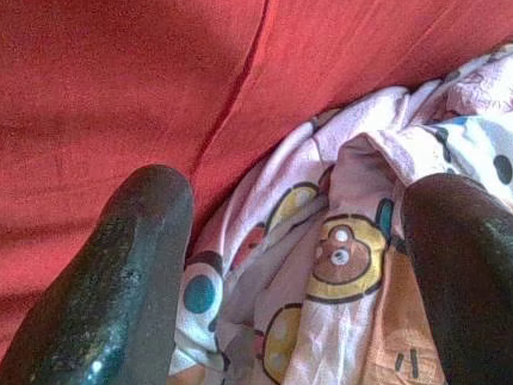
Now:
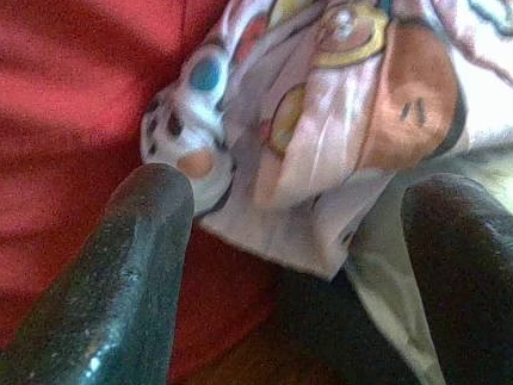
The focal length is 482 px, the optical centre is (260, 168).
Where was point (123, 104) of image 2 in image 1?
hidden
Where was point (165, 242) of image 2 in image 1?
on the gripper
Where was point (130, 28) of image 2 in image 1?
hidden
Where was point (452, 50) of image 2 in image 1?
hidden
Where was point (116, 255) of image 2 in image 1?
on the gripper
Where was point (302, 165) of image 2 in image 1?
out of view
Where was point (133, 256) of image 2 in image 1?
on the gripper
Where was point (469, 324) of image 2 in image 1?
on the gripper
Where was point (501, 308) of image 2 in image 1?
on the gripper
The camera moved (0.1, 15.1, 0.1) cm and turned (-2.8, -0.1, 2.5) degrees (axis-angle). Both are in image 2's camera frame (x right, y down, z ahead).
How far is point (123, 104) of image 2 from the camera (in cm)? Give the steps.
Same point in image 1: hidden, so can't triangulate
Depth ≈ 35.9 cm
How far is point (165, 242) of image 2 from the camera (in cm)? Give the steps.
Same point in image 1: it moves with the camera, so can't triangulate
Depth ≈ 7.7 cm
